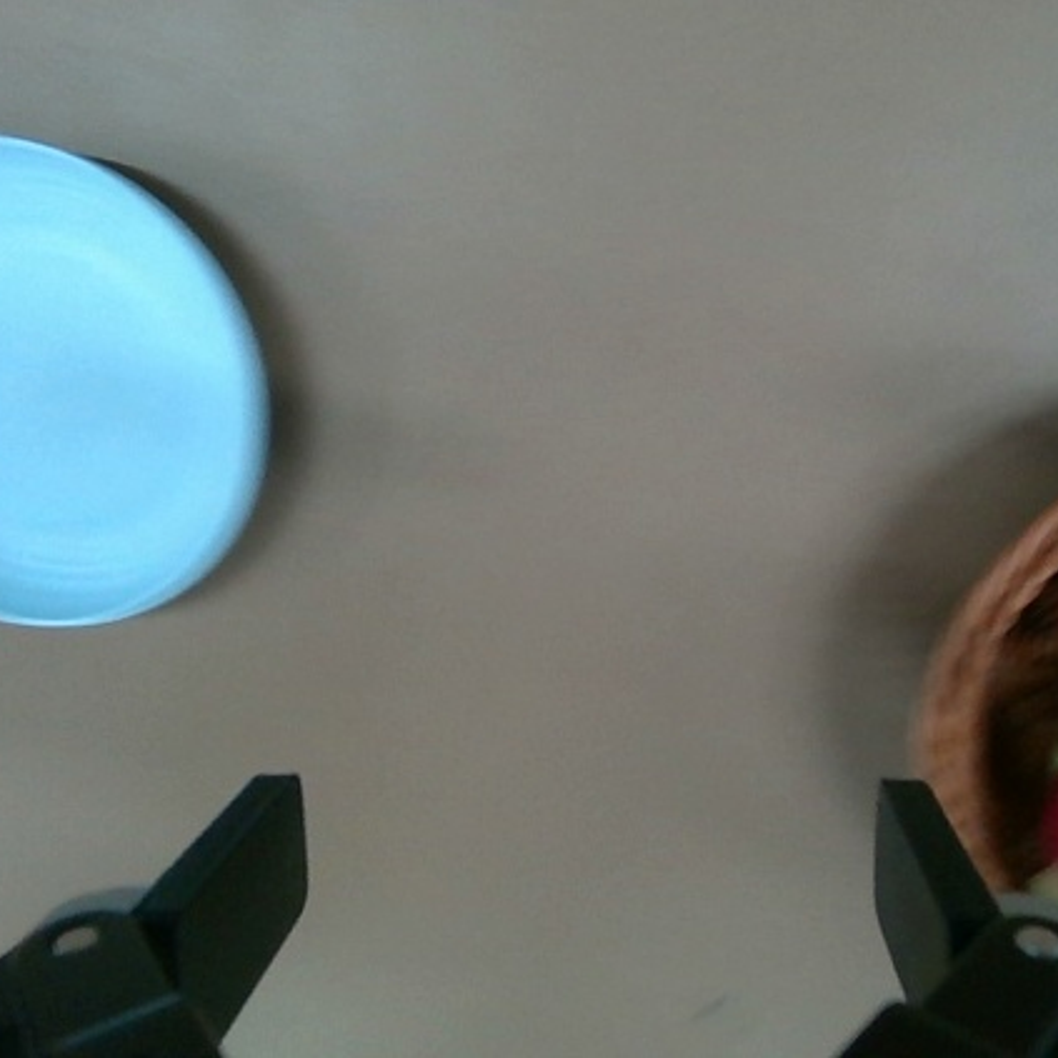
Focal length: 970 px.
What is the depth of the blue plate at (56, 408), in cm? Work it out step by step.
Actual size ~ 19.5 cm
Edges: (55, 151), (55, 624)
Size in the image = 624 - 151 = 473 px
Depth = focal length * actual size / size in the image = 970 * 19.5 / 473 = 40.0 cm
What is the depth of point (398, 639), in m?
0.432
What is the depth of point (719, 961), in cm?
46.5
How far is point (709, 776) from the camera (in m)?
0.441
